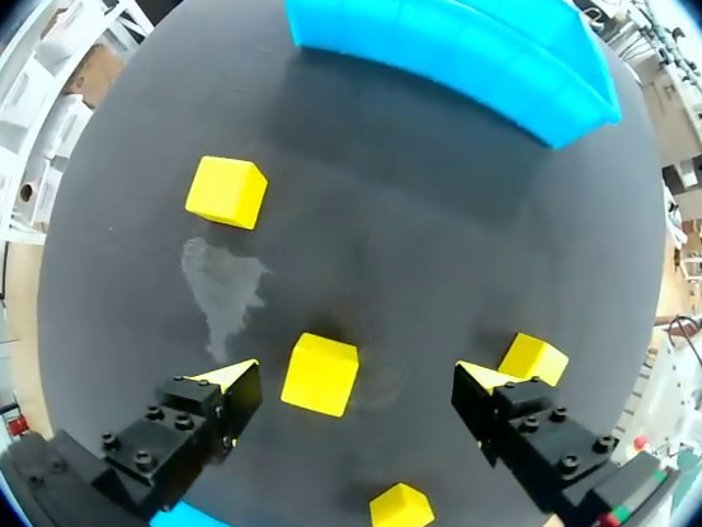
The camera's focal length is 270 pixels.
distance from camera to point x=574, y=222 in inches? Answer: About 5.9 inches.
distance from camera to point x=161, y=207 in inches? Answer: About 5.7 inches.
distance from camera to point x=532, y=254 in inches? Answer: About 5.9 inches.
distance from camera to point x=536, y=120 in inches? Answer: About 5.2 inches.
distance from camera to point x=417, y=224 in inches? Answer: About 5.8 inches.
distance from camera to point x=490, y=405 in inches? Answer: About 2.7 inches.
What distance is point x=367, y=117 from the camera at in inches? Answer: It's 5.9 inches away.
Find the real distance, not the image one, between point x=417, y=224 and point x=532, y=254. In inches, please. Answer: Around 3.3 inches.
